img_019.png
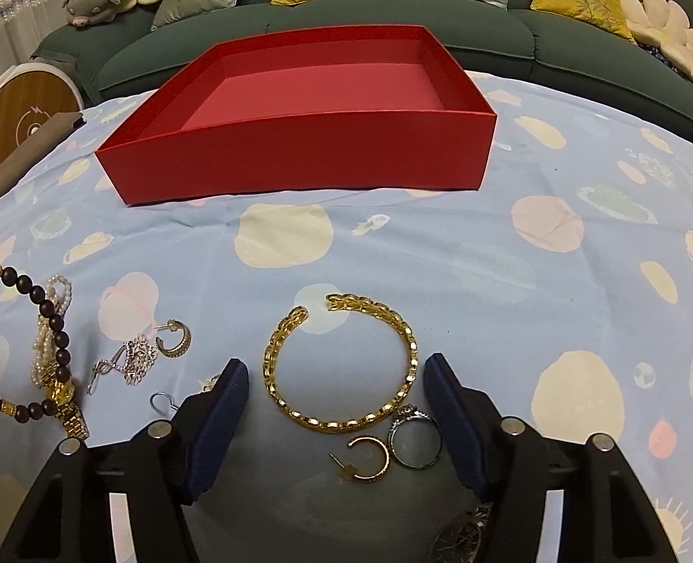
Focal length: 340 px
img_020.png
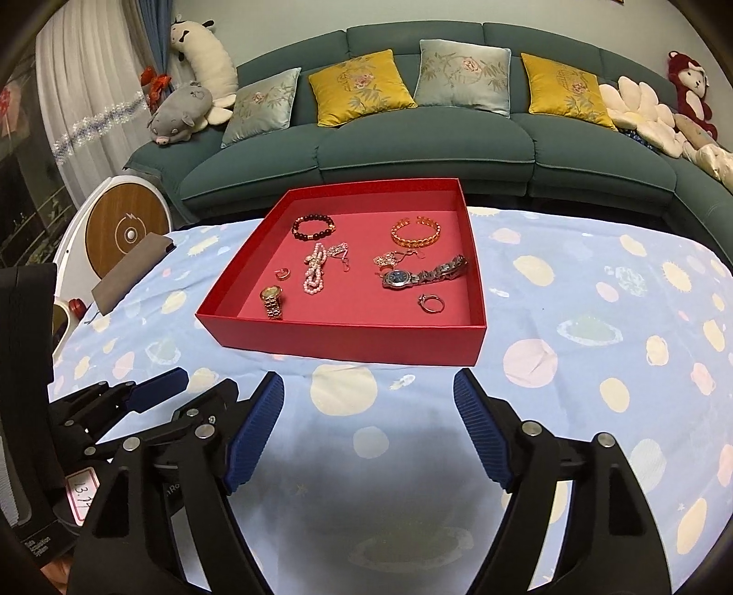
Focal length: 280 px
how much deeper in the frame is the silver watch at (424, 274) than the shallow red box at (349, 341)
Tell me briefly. 2.6 inches behind.
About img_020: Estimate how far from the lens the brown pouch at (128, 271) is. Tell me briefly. Roughly 15.9 inches.
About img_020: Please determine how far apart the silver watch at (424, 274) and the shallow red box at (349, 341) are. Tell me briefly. Somewhere around 4.3 inches.
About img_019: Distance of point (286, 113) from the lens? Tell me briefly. About 9.9 inches from the camera.
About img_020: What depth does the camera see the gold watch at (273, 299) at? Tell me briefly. It's about 10.2 inches away.
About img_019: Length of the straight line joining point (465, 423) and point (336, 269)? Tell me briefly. Somewhere around 3.6 inches.
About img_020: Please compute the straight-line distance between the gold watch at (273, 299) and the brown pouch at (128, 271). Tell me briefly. 16.0 inches
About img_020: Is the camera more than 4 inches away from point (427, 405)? yes
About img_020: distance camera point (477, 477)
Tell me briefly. Somewhere near 5.6 inches.
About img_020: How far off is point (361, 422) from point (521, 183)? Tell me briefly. Around 35.4 inches.
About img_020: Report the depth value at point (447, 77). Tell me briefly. The depth is 34.0 inches.
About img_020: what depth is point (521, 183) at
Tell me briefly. About 30.2 inches from the camera.
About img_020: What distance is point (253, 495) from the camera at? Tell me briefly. 5.9 inches from the camera.
